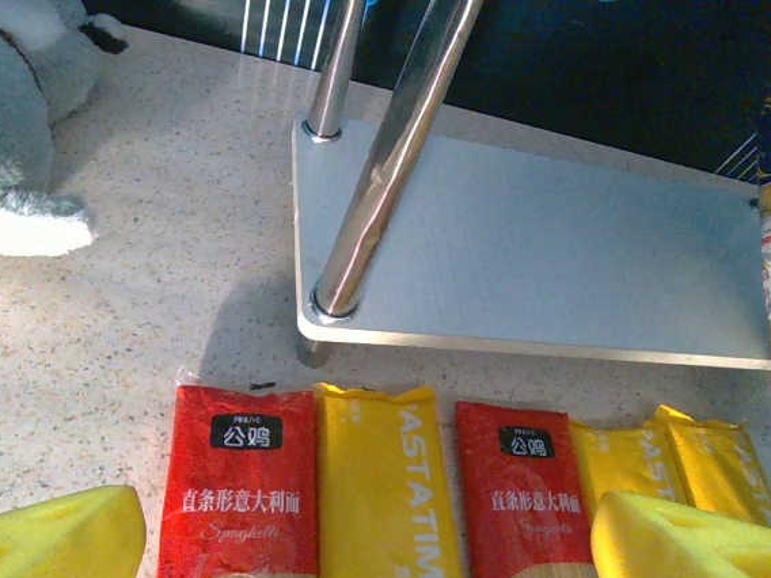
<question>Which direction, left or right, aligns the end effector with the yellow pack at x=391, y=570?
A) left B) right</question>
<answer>B) right</answer>
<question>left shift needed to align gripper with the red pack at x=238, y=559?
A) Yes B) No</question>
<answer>A) Yes</answer>
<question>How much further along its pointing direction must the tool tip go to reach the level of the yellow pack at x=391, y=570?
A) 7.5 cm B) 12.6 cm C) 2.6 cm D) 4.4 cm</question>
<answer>B) 12.6 cm</answer>
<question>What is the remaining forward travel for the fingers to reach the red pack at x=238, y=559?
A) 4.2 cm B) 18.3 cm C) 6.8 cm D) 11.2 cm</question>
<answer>D) 11.2 cm</answer>
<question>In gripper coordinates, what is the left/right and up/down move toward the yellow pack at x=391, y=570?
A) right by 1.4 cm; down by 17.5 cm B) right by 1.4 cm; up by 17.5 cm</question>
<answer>A) right by 1.4 cm; down by 17.5 cm</answer>
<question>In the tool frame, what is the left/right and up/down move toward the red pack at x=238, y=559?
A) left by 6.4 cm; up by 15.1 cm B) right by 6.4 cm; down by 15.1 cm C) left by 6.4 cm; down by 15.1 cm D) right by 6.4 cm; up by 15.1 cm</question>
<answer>C) left by 6.4 cm; down by 15.1 cm</answer>
